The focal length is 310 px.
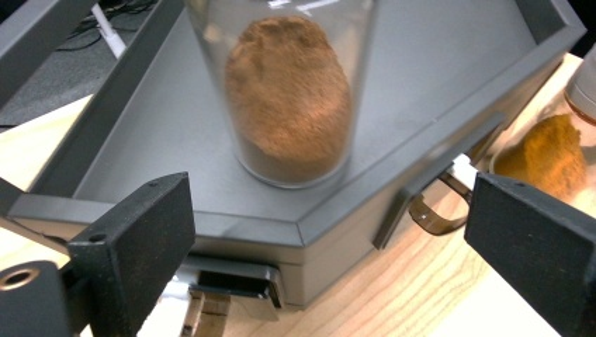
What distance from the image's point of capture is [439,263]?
0.781 feet

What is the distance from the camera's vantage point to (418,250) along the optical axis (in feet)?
0.80

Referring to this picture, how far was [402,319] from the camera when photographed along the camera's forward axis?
8.28 inches

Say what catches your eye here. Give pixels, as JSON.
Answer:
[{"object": "tray", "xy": [409, 70]}]

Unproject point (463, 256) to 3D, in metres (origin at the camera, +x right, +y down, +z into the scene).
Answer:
(0.135, 0.072, 0.245)

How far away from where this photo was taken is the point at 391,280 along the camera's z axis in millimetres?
226

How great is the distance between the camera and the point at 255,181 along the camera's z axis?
18.2 cm

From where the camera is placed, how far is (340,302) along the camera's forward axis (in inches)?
8.29

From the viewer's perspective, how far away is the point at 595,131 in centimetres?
18.5

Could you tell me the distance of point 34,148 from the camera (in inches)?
11.65
